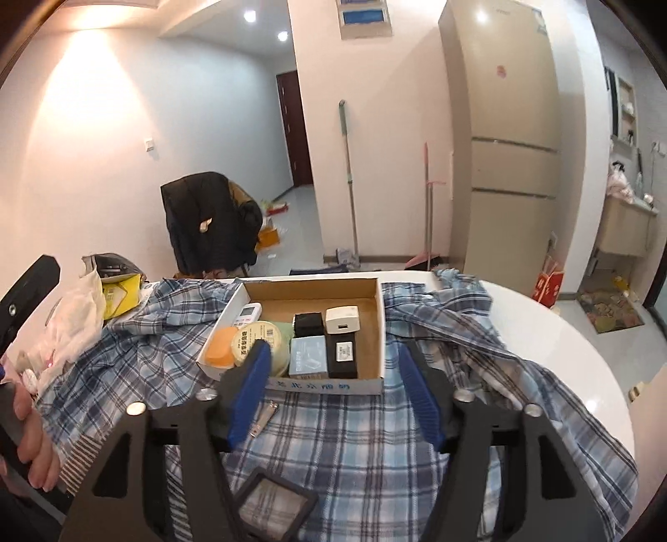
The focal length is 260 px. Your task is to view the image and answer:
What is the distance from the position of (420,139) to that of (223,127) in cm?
222.8

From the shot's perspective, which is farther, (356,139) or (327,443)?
(356,139)

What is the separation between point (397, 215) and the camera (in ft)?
5.47

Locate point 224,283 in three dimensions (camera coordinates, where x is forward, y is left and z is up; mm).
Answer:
(508, 229, -11)

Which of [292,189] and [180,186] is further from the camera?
[292,189]

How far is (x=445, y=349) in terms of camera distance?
1.028ft

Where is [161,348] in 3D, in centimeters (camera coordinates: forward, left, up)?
(35.2, 28.9, -11.8)

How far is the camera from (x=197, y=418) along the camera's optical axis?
6.0 cm

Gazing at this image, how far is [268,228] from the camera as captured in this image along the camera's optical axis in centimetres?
235.3

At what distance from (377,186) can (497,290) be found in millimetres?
1343

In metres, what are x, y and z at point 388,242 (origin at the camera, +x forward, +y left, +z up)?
(1.799, -0.401, 0.256)

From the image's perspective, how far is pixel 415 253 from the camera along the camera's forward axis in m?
1.78

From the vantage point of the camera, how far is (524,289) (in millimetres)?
1239

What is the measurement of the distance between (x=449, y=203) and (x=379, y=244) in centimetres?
58.3

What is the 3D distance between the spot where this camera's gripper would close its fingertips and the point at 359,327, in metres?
0.25

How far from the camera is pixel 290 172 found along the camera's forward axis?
13.909 ft

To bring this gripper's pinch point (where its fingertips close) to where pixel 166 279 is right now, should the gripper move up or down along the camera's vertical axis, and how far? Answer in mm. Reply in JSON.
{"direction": "up", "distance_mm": 34}

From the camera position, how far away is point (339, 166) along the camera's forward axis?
157.8 centimetres

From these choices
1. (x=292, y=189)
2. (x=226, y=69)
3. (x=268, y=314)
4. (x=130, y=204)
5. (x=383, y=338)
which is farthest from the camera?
(x=292, y=189)

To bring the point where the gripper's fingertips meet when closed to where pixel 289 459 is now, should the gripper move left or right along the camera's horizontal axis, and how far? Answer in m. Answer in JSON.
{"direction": "left", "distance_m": 0.047}

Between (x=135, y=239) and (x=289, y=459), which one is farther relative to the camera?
(x=135, y=239)

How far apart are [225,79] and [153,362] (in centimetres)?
327.6

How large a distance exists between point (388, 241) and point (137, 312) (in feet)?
5.33

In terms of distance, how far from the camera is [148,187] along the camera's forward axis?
1549 mm

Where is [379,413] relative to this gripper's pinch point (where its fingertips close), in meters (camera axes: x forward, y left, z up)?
(0.126, -0.052, -0.115)

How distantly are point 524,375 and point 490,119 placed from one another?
1135mm

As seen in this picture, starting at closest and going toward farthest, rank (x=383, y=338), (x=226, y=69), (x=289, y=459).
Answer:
1. (x=289, y=459)
2. (x=383, y=338)
3. (x=226, y=69)
